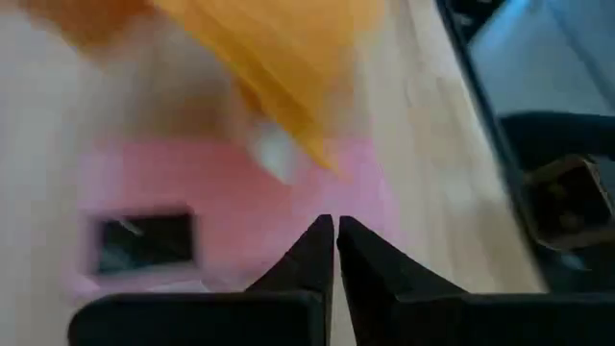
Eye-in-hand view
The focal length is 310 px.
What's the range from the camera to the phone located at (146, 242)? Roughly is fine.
About 5 in.
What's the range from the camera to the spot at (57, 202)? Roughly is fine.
About 5 in.
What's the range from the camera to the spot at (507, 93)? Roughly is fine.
About 9 in.
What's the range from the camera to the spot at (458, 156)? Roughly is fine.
About 8 in.
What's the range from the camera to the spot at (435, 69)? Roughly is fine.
About 9 in.
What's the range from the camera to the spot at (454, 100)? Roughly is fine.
About 9 in.
